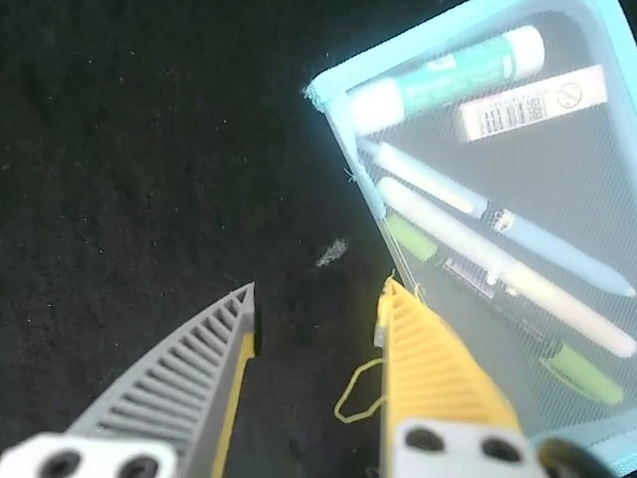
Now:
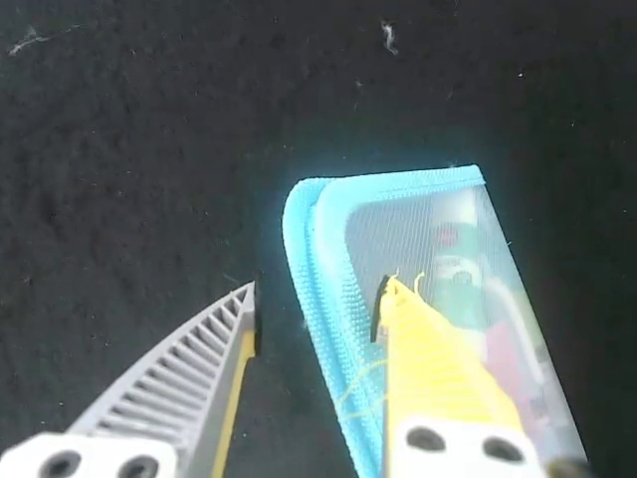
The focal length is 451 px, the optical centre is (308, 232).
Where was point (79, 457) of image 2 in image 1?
on the gripper
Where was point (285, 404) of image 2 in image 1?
[290, 331]
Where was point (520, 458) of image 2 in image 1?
on the gripper
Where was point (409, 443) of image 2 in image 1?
on the gripper
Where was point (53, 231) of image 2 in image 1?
[32, 107]
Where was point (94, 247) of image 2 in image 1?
[84, 135]
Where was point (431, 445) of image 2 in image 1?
on the gripper
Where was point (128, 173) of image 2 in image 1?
[127, 47]
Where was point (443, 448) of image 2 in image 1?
on the gripper
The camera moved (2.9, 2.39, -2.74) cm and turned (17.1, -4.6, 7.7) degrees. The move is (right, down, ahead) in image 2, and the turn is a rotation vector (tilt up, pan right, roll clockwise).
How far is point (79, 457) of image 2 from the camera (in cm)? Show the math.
In image 1: it moves with the camera, so can't triangulate
Estimated depth: about 7.2 cm
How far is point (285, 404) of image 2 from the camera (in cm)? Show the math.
In image 1: (290, 331)
Lens distortion: small
Corrected for the turn = (290, 331) rotated by (-17.1, 4.6, -7.7) degrees = (351, 486)
Shift in y = 486 - 404 = 82 px
Pixels from centre = 486 - 232 = 254 px
Depth = (focal length * move down - pixels from centre * move ahead) / shift = (451 * 2.39 - 254 * (-2.74)) / 82 = (1077.89 - (-695.96)) / 82 = 1773.85 / 82 = 21.6 cm
